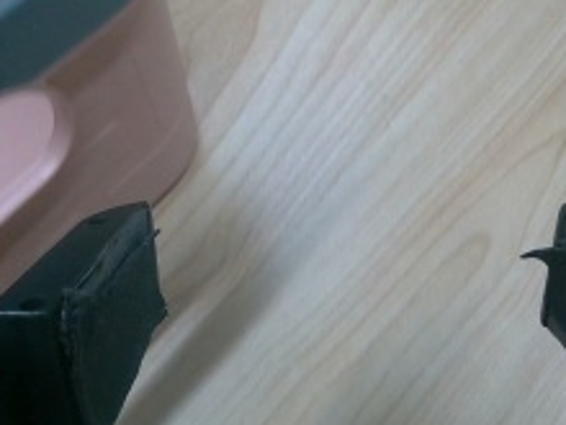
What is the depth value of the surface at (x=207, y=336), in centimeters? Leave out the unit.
16.1

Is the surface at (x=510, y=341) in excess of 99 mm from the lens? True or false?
True

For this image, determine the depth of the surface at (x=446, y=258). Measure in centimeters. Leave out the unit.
16.6

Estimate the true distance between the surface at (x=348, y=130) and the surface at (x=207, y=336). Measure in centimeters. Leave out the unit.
8.4

